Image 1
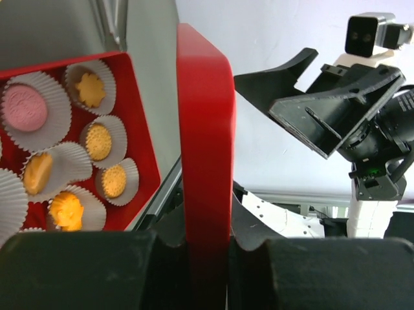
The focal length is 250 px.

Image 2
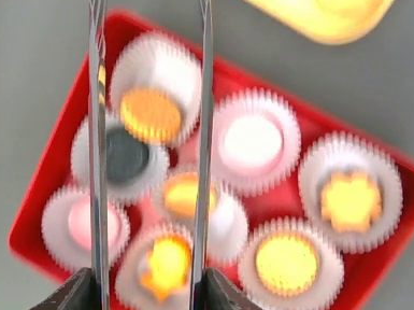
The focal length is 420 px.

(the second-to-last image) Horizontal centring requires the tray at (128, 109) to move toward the right.
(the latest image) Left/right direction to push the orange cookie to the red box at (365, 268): right.
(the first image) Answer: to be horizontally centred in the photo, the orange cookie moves right.
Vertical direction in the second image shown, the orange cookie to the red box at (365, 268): down.
